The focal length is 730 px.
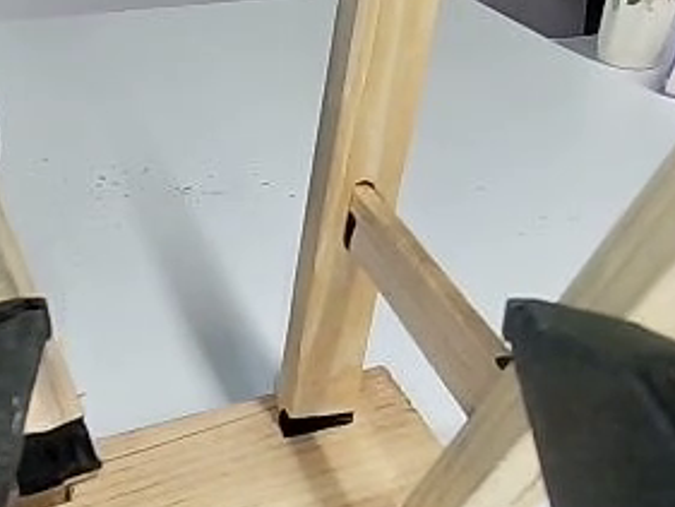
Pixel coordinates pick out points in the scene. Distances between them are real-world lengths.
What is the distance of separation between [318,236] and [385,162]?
0.04 meters

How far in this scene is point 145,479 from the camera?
11.81 inches

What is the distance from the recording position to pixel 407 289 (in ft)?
0.78

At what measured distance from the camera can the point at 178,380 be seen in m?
0.39

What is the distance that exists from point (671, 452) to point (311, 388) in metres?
0.25

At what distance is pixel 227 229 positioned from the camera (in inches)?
19.78

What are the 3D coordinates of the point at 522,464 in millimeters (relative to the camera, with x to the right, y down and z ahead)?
(47, 53, 185)

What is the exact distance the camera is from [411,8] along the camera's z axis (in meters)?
0.23

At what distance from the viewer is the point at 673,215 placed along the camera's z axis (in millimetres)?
125

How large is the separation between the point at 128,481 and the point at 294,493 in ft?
0.23

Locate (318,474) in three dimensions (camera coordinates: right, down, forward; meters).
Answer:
(-0.008, 0.094, 0.305)

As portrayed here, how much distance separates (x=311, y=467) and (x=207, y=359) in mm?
114

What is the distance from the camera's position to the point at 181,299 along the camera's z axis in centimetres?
44.0

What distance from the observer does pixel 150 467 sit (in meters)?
0.30

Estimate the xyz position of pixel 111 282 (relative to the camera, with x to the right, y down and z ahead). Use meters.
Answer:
(-0.142, 0.018, 0.451)

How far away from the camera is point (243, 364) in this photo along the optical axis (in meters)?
0.40
